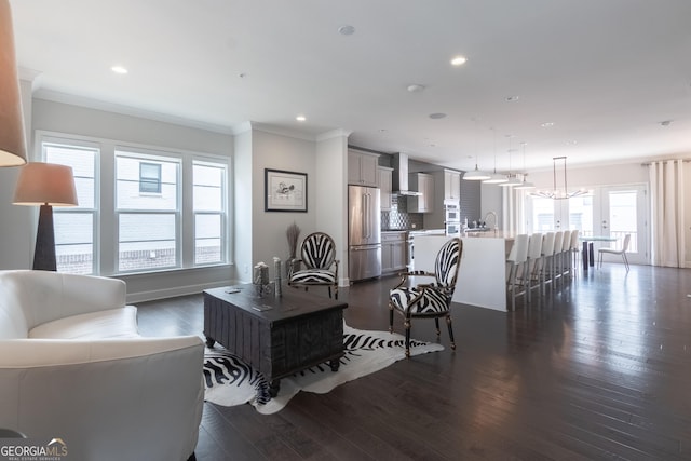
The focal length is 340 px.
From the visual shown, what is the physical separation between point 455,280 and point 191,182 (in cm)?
441

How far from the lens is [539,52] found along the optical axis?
10.5 ft

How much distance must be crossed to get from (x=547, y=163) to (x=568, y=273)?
406 cm

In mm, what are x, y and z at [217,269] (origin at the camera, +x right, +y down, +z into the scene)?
(-2209, 671, 5855)

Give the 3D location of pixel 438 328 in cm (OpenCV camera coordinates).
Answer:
(98, 103, 355)

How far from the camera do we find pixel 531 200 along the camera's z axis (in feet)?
35.6

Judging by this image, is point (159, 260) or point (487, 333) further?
point (159, 260)

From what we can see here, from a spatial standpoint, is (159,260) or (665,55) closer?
(665,55)

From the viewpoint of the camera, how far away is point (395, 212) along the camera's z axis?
8461 millimetres

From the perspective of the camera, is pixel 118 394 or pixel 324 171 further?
pixel 324 171

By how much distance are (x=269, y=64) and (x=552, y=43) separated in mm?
2664

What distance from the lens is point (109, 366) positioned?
1225 millimetres

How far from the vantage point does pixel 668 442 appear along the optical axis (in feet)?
5.98

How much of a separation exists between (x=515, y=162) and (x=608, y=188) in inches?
104

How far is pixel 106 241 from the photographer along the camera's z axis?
4.73 metres

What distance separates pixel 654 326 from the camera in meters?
3.77

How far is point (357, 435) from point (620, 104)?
5432 mm

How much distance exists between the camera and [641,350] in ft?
10.2

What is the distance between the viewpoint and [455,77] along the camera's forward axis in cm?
376

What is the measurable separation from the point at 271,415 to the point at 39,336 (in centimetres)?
156

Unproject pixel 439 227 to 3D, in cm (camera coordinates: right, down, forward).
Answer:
(251, -9, 900)

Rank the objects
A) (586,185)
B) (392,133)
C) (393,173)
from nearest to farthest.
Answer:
1. (392,133)
2. (393,173)
3. (586,185)

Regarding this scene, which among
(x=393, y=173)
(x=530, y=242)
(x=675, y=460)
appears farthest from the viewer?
(x=393, y=173)
